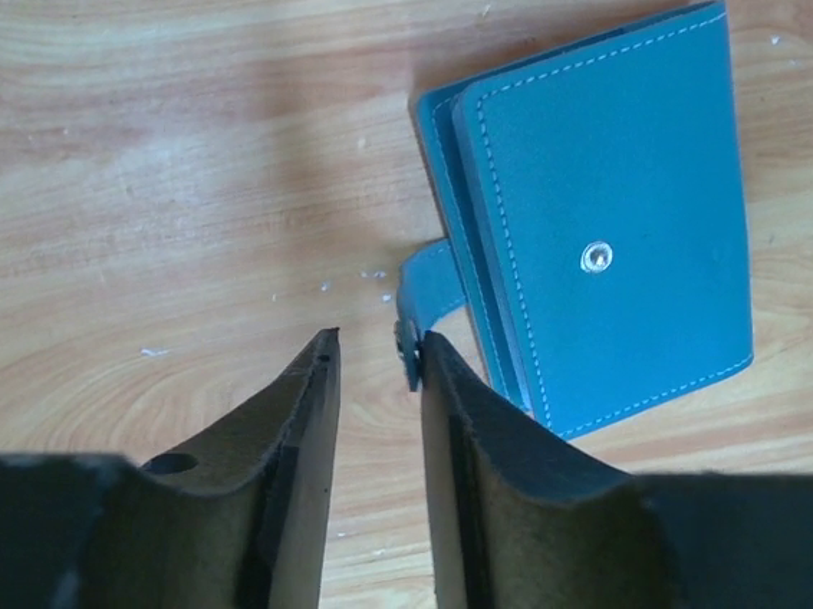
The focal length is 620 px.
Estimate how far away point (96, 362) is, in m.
0.176
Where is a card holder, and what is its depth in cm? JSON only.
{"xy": [582, 160], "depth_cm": 15.0}
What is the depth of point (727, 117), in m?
0.157
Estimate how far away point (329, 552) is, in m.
0.212
